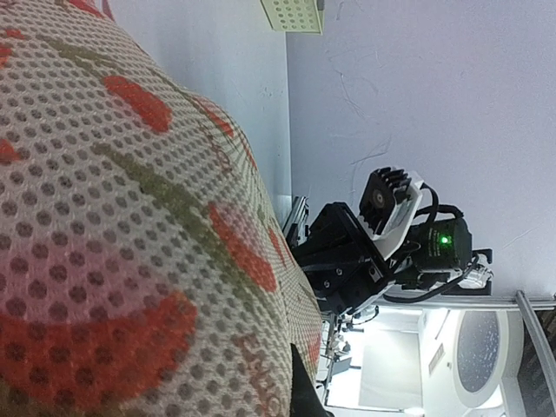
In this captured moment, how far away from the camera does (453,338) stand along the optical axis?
3113 millimetres

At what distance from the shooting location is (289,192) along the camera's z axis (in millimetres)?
664

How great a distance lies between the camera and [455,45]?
47.3cm

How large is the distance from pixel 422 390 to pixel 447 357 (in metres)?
1.000

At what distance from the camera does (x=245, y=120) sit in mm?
373

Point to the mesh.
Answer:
(130, 217)

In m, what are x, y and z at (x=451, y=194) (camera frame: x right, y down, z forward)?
(0.431, -0.024, 0.621)

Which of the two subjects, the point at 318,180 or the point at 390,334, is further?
the point at 390,334

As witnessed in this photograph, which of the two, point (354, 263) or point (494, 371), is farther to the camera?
point (494, 371)

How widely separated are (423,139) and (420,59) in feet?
0.576

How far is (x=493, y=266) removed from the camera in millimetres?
663

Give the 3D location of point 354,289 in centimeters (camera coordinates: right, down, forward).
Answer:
(7.8, 8.1, 26.4)

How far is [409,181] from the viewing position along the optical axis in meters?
0.212

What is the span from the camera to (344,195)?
700 mm

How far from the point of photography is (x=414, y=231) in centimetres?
28.8

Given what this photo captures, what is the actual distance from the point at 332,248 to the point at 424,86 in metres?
0.479

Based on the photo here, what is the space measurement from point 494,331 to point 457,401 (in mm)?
1171

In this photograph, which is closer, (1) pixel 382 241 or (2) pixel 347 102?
(1) pixel 382 241
